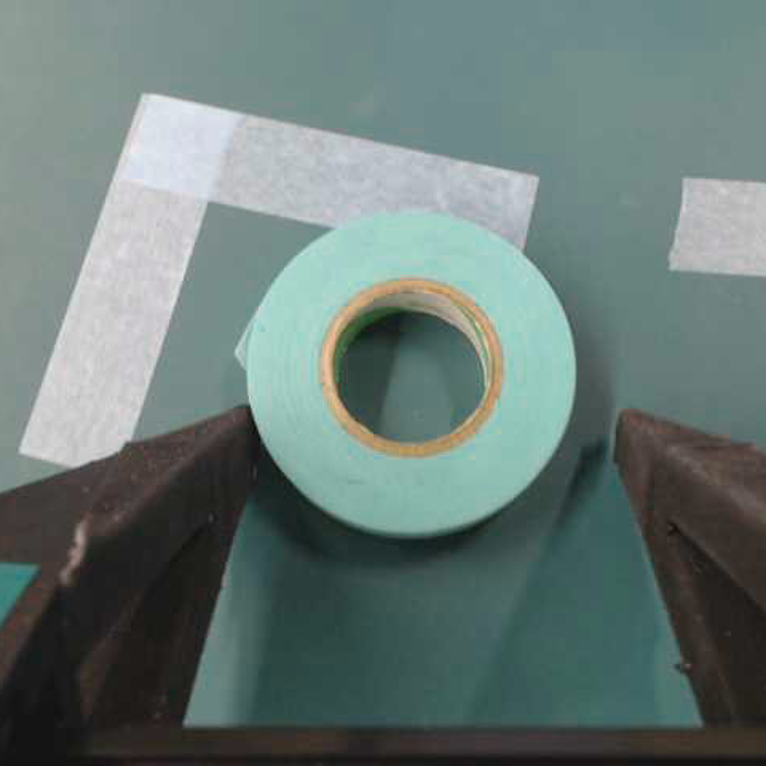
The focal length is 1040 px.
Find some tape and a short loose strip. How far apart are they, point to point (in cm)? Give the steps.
Tape: at (410, 371), depth ≈ 18.0 cm
Short loose strip: at (750, 227), depth ≈ 18.6 cm
Gap in the image plane ≈ 6.6 cm
Depth gap = 18.6 - 18.0 = 0.6 cm
Distance = √(gap in the image plane² + depth gap²) = √(6.6² + 0.6²) = 6.6 cm
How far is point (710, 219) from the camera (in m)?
0.187
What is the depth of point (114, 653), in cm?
12.0
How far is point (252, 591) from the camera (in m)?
0.172
